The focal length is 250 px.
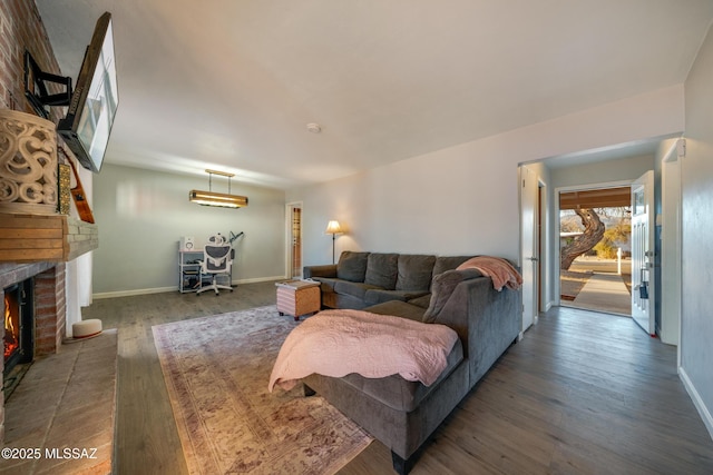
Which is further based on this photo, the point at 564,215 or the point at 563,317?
the point at 564,215

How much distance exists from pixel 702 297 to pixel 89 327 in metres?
4.39

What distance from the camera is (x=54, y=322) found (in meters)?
1.72

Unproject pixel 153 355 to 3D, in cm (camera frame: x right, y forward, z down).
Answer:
(-194, 237, 113)

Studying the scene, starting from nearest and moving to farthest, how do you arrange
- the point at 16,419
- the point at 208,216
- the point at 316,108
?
the point at 16,419 → the point at 316,108 → the point at 208,216

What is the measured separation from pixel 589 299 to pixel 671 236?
2.42 metres

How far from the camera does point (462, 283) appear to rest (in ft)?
5.72

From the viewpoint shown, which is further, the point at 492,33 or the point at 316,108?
the point at 316,108

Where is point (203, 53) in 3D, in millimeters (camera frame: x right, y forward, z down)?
(-1051, 1704, -1261)

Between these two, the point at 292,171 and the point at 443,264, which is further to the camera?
the point at 292,171

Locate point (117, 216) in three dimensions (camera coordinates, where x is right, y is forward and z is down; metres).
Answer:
(-4.38, 4.55, -0.39)

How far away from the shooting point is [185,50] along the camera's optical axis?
66.1 inches

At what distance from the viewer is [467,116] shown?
2480 mm

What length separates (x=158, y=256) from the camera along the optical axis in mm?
4980

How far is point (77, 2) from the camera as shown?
1367mm

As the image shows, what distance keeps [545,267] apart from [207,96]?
4.90 m

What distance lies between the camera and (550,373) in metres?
2.10

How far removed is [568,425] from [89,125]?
10.4ft

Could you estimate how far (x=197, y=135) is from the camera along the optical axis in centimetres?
305

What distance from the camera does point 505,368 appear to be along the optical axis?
7.15 ft

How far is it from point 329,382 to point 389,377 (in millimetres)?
520

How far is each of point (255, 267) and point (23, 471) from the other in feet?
18.1

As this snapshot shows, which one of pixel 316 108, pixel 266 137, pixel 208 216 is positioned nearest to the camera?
pixel 316 108
